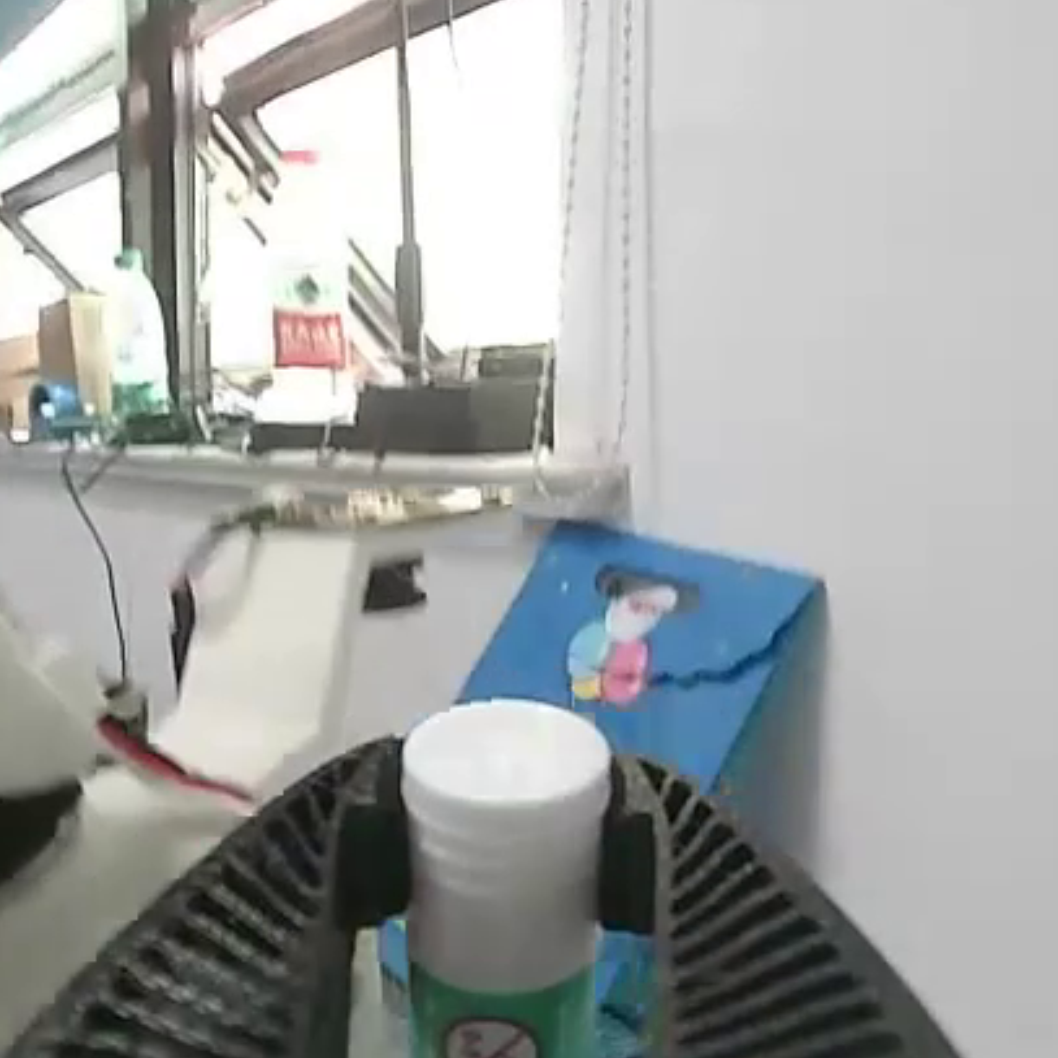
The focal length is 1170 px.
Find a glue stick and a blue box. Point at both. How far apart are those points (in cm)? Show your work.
Glue stick: pixel (505, 778), depth ≈ 11.5 cm
Blue box: pixel (661, 638), depth ≈ 58.5 cm
Gap across the image ≈ 5.3 cm
Depth gap = 58.5 − 11.5 = 47.0 cm
Total distance = √(gap across the image² + depth gap²) = √(5.3² + 47.0²) = 47.3 cm
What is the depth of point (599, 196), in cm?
65.9
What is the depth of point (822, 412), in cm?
55.2
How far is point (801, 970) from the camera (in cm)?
9.1
